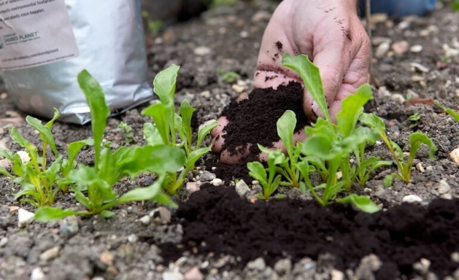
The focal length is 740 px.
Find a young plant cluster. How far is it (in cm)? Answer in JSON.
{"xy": [331, 146], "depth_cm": 52.9}
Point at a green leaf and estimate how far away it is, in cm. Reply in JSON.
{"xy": [95, 109], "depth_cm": 54.1}
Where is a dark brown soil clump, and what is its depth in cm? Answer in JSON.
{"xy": [261, 117], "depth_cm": 62.6}
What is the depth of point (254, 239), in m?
0.520
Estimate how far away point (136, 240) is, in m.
0.534
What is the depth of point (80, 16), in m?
0.700
